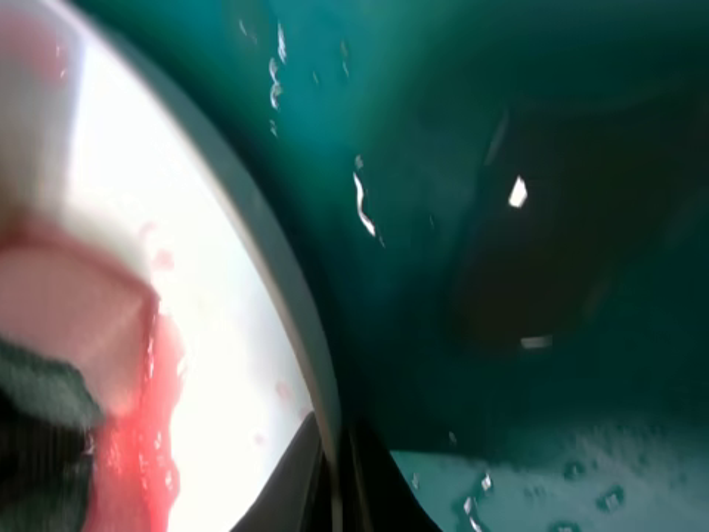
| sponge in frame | Yes. |
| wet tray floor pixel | (576, 222) |
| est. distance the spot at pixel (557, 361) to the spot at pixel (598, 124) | 1.5 inches. |
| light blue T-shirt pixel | Not found. |
